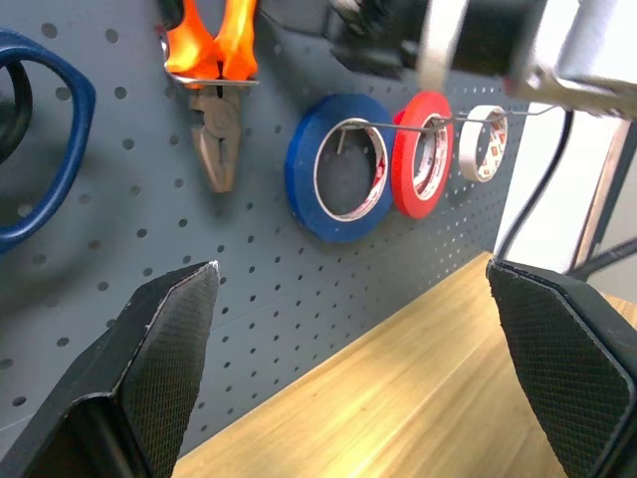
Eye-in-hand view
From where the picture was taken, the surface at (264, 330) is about 31.8 centimetres away.
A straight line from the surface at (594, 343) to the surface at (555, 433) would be 2.2 centimetres long.
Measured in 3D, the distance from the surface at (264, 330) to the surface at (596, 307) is 27.1 centimetres.
